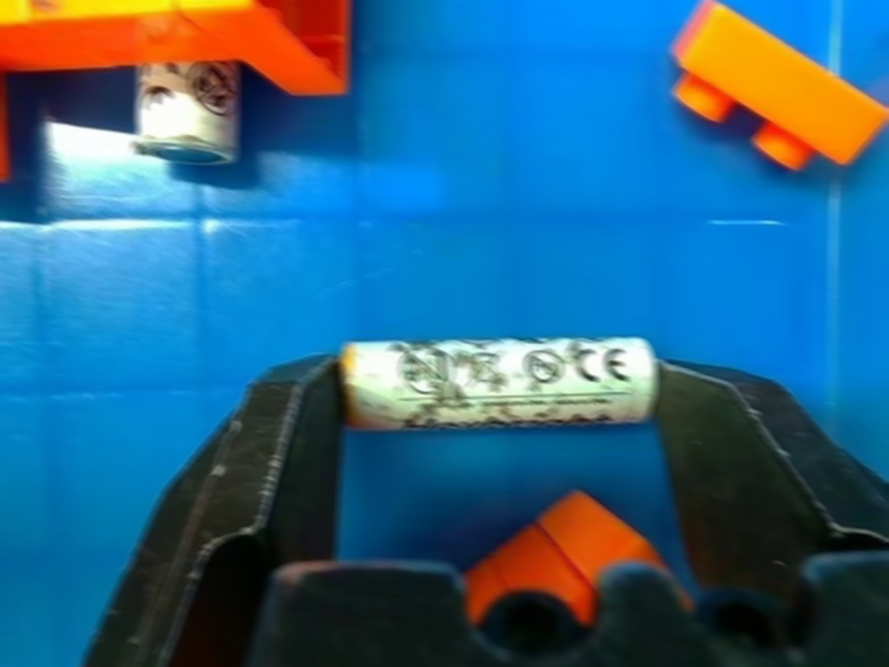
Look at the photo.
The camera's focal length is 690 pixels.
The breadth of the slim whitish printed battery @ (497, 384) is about 0.013 m.
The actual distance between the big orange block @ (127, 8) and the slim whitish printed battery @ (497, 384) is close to 0.068 m.
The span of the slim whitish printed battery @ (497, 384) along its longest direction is 0.049 m.
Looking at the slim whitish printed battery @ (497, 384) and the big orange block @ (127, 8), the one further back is the slim whitish printed battery.
